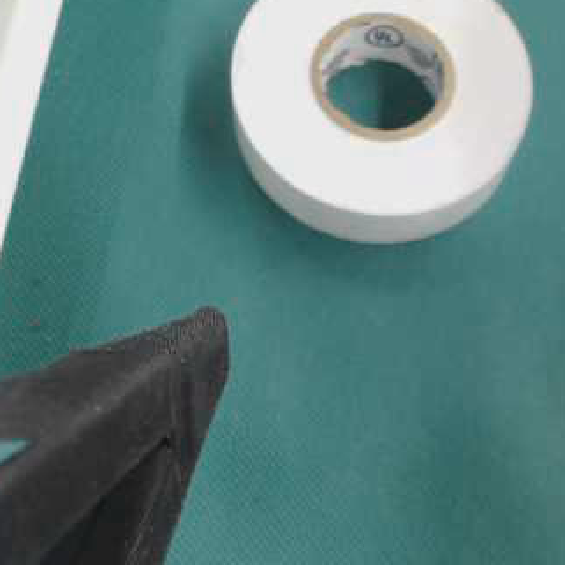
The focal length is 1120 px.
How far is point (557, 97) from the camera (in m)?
0.301
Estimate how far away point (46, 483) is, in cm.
10.5
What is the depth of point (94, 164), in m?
0.279
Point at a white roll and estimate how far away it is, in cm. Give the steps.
Location: (349, 7)
Edges: (233, 95), (532, 95)
Size in pixels = 532 - 233 = 299 px
Physical size: about 7.3 cm
Distance from the camera = focal length * physical size / size in pixels = 1120 * 7.3 / 299 = 27.3 cm
